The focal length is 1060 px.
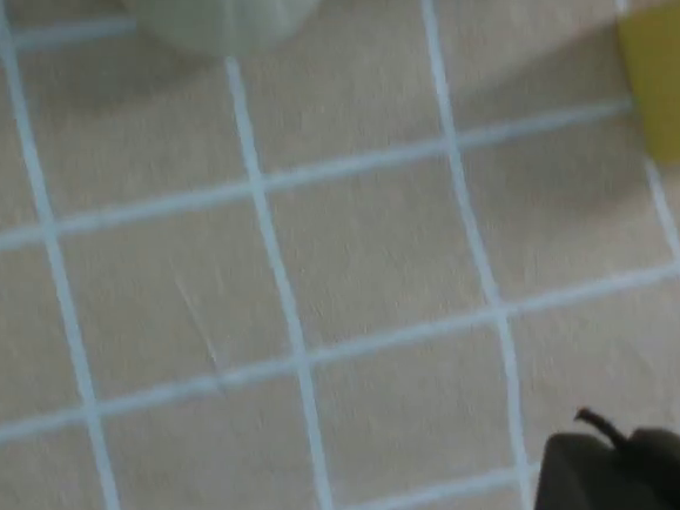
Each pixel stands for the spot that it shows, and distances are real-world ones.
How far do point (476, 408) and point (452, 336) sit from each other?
0.060 feet

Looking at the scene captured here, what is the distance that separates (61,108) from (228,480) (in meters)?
0.09

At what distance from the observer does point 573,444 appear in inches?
4.52

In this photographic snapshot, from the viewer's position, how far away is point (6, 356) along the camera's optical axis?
8.83 inches

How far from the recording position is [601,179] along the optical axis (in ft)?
0.87

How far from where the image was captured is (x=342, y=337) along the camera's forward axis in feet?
0.81

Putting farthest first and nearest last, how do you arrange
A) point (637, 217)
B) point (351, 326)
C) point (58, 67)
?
point (637, 217)
point (351, 326)
point (58, 67)

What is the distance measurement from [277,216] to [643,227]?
0.297 ft

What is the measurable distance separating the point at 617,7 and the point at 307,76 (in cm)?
7.8

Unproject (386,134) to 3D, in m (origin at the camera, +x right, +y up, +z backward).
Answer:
(0.011, 0.028, -0.248)

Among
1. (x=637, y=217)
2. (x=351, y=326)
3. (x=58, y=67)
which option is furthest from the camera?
(x=637, y=217)

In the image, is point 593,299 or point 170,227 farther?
point 593,299

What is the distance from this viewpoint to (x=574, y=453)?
0.11 metres

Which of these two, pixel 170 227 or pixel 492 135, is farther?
pixel 492 135

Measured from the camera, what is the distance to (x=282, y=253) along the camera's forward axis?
242 mm

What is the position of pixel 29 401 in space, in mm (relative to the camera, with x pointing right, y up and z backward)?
(-68, -32, -226)

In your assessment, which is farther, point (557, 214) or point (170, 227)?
point (557, 214)

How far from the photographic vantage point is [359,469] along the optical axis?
0.820ft

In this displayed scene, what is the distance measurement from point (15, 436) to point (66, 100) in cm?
7.5

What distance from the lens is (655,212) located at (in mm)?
269

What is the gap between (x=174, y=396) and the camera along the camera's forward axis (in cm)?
23.6

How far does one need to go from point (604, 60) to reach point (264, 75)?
83 mm

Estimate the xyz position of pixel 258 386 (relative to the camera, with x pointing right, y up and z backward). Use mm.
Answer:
(-18, -30, -242)
